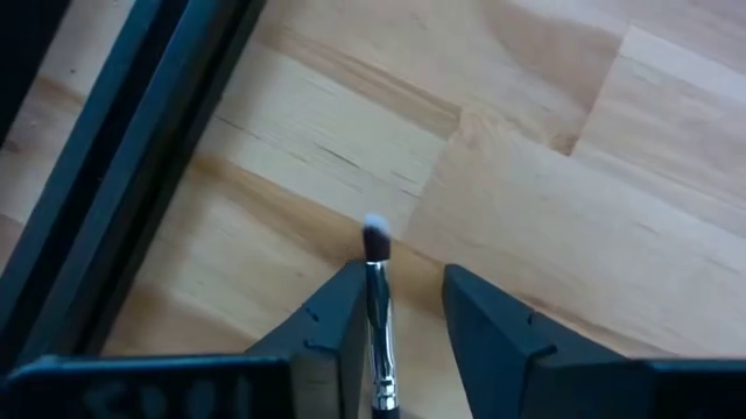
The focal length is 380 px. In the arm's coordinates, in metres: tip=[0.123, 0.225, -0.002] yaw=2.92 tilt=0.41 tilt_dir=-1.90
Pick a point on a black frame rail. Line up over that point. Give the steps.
Black frame rail: at (128, 199)
Where the gripper would land: (411, 278)
Error right in the image ≈ -0.074 m
Error up in the image ≈ 0.022 m
Image right, in the arm's axes = (cos(yaw), sin(yaw)) = (cos(2.92), sin(2.92)) = (-0.976, 0.220)
Image up, in the arm's axes = (-sin(yaw), cos(yaw)) = (-0.220, -0.976)
Move = error right * image right + error up * image up = -0.074 * (-0.976, 0.220) + 0.022 * (-0.220, -0.976) = (0.067, -0.038) m
Goal = tip + move = (0.123, 0.225) + (0.067, -0.038) = (0.190, 0.187) m
Length of the move = sqrt(0.067^2 + (-0.038)^2) = 0.077 m
Lined up before moving (within 0.02 m)? 0.077 >= 0.02, so no
